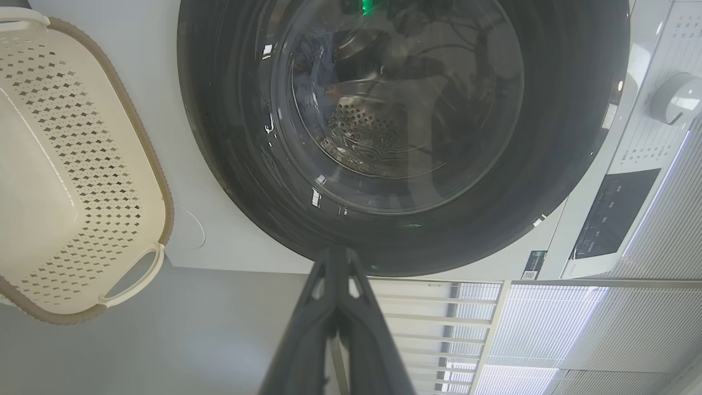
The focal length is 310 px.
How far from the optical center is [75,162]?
16.03 inches

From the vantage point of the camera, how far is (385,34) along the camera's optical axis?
356mm

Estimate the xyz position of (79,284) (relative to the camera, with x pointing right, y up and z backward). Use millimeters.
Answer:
(-325, -104, -357)

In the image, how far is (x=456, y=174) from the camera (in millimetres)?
407

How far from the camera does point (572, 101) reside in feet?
1.024

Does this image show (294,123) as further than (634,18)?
Yes

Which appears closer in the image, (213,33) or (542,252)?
(213,33)

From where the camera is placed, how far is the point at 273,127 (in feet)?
1.268

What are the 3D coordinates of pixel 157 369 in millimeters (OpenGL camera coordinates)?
(-363, -325, -564)

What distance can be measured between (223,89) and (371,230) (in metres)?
0.253

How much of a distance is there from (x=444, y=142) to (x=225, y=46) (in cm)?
27.8

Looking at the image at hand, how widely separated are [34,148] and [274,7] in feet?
1.194

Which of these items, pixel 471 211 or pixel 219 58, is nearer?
pixel 219 58

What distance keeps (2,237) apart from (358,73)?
470 millimetres

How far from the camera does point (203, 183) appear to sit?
46.3cm

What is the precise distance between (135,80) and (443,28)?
1.238ft

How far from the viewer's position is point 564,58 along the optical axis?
0.297 metres

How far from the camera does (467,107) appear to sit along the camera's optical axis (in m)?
0.379

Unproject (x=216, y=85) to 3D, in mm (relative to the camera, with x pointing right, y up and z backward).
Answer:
(-146, 122, -339)

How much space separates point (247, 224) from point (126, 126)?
0.695 ft

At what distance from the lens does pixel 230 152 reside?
1.226 feet
